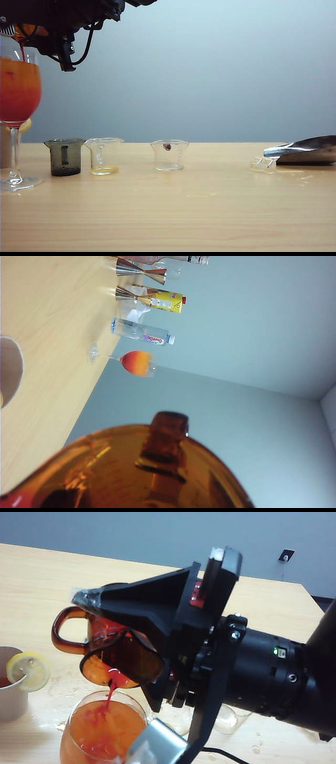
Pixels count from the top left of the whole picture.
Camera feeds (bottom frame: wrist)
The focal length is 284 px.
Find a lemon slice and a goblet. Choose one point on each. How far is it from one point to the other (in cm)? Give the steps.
Lemon slice: pixel (30, 670), depth ≈ 36.8 cm
Goblet: pixel (99, 731), depth ≈ 23.8 cm
Offset in the image plane ≈ 12.1 cm
Depth offset = 36.8 − 23.8 = 13.0 cm
Distance = √(offset in the image plane² + depth offset²) = √(12.1² + 13.0²) = 17.8 cm
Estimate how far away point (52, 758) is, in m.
0.396
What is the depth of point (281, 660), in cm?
18.5
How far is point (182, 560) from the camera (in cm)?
203.6
